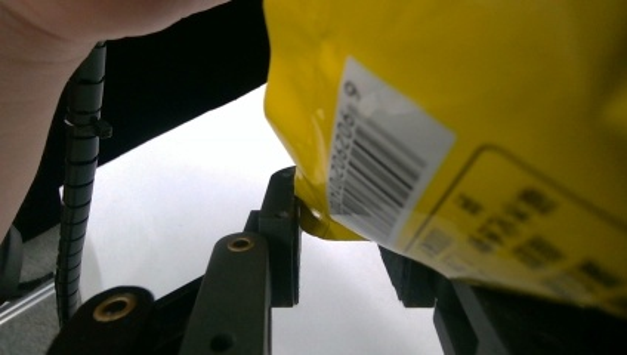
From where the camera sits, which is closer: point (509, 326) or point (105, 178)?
point (509, 326)

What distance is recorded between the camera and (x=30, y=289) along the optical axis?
3.495 feet

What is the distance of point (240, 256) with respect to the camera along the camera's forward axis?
0.069 m

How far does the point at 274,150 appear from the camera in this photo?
1.079 feet

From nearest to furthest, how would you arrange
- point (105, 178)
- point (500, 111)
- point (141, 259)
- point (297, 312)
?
1. point (500, 111)
2. point (297, 312)
3. point (141, 259)
4. point (105, 178)

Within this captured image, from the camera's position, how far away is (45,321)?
97.3 centimetres

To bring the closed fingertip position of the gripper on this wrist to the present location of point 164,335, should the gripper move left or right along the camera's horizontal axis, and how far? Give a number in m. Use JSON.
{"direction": "left", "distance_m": 0.037}

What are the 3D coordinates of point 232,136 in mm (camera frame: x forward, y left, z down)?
(355, 88, -44)

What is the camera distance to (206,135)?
36.5cm

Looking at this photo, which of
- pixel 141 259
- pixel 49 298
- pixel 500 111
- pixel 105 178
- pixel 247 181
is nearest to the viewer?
pixel 500 111

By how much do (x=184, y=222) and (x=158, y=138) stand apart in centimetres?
14.2

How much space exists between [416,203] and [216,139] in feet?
1.085

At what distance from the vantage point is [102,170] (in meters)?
0.352

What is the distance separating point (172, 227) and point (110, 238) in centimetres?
5.8

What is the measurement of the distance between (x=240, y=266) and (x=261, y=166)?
0.834 ft

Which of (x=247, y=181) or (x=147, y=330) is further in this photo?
(x=247, y=181)

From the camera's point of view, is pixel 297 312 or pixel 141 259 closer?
pixel 297 312

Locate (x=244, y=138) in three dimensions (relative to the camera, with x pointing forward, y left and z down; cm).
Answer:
(35.0, 7.4, -4.2)

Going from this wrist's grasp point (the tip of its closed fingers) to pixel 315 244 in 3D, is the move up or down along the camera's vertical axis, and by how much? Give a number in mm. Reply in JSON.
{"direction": "down", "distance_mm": 45}

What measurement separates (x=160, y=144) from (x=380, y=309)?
11.73 inches

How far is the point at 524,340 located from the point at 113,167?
39.7cm

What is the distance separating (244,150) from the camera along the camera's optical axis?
0.336 m

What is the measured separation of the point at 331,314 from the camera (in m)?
0.210

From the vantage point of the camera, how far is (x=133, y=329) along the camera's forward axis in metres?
0.054

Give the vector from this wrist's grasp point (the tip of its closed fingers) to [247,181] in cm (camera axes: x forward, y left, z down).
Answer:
(19.3, 7.1, -0.3)

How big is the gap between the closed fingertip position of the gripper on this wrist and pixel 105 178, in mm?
325

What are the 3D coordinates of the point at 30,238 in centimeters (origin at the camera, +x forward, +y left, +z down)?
(113.0, 100.0, 21.9)
